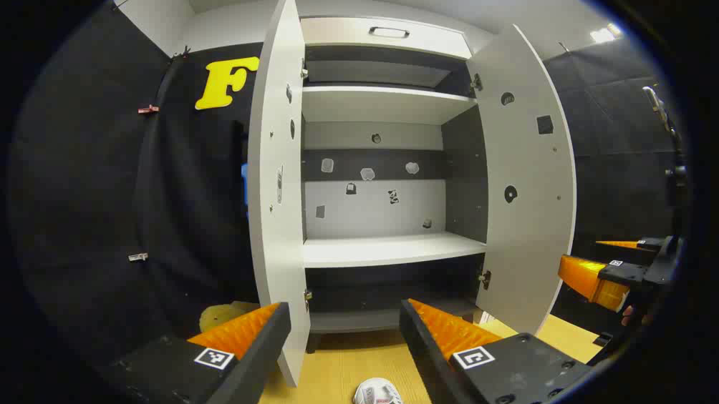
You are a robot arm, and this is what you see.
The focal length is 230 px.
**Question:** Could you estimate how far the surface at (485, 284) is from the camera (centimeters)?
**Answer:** 50cm.

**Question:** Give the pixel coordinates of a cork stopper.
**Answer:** I don't see a cork stopper.

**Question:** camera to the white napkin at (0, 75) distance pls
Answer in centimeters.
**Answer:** I can't find the white napkin in this picture.

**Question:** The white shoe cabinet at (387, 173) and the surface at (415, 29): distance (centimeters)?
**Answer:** 57cm.

